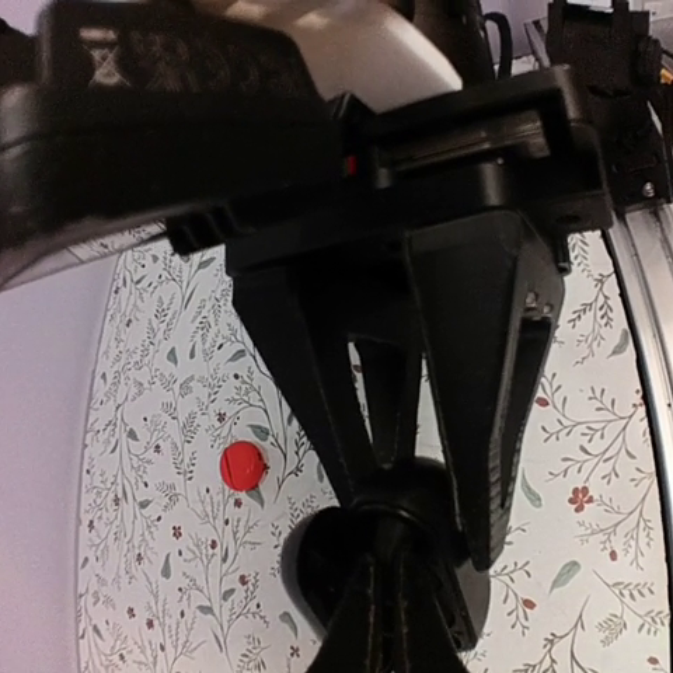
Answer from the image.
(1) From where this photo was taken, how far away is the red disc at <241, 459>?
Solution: 43.6 centimeters
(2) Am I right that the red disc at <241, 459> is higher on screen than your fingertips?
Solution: yes
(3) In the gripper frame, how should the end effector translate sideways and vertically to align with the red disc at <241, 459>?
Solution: left: 14.0 centimeters, down: 21.3 centimeters
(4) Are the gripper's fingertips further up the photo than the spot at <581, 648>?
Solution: yes
